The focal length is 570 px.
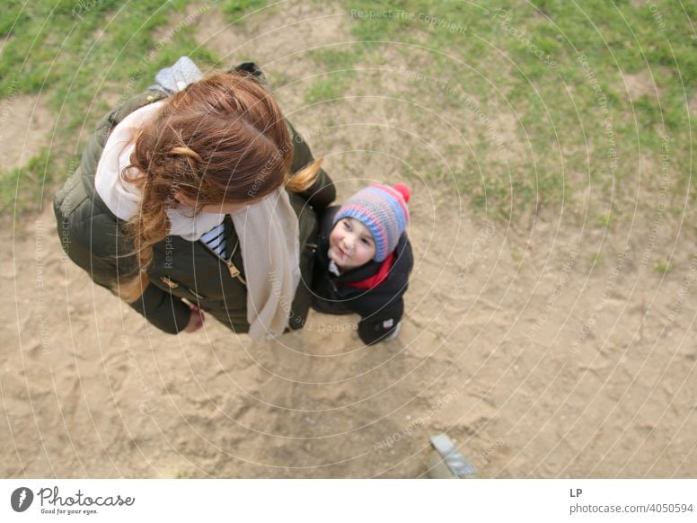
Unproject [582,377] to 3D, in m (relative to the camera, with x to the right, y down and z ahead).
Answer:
(1.18, 0.58, 2.84)

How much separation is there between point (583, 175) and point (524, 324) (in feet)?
2.87

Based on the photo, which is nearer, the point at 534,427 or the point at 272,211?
the point at 272,211

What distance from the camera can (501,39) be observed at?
10.3ft

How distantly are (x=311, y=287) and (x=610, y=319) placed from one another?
161 centimetres

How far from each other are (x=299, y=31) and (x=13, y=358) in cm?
228

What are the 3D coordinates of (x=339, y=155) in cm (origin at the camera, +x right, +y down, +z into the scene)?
(-5, -57, 307)

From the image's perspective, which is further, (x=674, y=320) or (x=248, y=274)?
(x=674, y=320)

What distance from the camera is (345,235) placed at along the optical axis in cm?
205

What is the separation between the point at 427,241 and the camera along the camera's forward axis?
299cm

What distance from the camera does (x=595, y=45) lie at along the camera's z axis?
3.16m

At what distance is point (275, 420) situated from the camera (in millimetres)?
2827

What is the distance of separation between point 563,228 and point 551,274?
258mm

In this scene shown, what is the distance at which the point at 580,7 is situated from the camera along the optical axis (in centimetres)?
317

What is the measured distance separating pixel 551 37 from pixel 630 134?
697mm

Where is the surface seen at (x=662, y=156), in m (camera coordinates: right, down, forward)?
(1.70, -0.57, 3.07)

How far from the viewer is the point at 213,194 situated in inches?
57.2

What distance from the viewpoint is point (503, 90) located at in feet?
10.2

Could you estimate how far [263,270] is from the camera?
190 cm

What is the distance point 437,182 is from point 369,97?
0.61 metres

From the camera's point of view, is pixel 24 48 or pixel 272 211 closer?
pixel 272 211
